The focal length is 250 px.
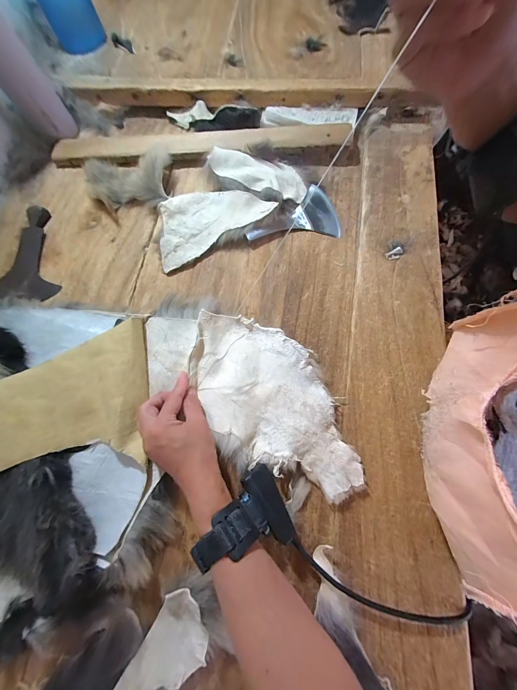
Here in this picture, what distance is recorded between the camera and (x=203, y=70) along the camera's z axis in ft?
1.343

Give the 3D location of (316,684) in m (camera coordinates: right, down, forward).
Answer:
(0.036, 0.211, 0.155)

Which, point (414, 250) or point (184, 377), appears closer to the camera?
point (184, 377)

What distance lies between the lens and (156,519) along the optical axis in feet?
0.866

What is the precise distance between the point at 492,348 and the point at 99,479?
42.0cm

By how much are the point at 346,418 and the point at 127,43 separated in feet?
2.336

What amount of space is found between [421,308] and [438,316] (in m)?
0.024

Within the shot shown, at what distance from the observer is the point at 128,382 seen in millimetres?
296

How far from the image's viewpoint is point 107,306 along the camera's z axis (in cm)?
35.4

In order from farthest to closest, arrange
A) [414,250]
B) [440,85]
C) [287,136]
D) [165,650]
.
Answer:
[287,136] → [414,250] → [165,650] → [440,85]

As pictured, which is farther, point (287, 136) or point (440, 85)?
point (287, 136)

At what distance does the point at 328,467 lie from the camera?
0.910 feet

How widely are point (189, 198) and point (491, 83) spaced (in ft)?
1.109

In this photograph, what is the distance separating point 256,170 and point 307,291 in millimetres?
203

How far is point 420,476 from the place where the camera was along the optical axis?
0.274 meters

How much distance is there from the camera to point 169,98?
414 mm

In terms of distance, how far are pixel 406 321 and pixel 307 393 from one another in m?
0.161

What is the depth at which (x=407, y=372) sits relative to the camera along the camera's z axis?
12.01 inches

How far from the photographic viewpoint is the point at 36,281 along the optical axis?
0.369 metres

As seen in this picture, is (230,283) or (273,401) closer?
(273,401)

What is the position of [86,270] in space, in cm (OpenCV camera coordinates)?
(-25.8, -11.2, 37.3)

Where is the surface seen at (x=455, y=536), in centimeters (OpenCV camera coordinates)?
(16.2, 15.7, 20.5)

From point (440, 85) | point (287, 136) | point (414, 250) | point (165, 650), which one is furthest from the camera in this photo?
point (287, 136)
